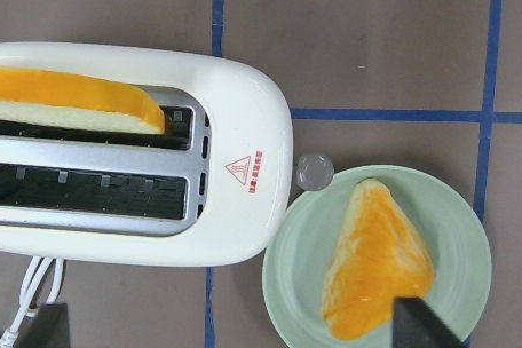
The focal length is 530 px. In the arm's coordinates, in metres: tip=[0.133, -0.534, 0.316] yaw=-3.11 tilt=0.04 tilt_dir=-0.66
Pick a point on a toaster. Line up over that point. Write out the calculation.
Toaster: at (104, 153)
Where the gripper would land: (217, 201)
Offset right in the image ~ -0.066 m
Offset up in the image ~ 0.028 m
Image right, in the arm's axes = (cos(yaw), sin(yaw)) = (cos(-3.11), sin(-3.11)) = (-1.000, -0.032)
Image up, in the arm's axes = (-sin(yaw), cos(yaw)) = (0.032, -1.000)
Move = offset right * image right + offset up * image up = -0.066 * (-1.000, -0.032) + 0.028 * (0.032, -1.000) = (0.067, -0.026) m
New position = tip + move = (0.133, -0.534) + (0.067, -0.026) = (0.200, -0.560) m
Length of the move = sqrt(0.067**2 + (-0.026)**2) = 0.072 m
Lined up before the move (within 0.02 m)? 0.072 >= 0.02, so no
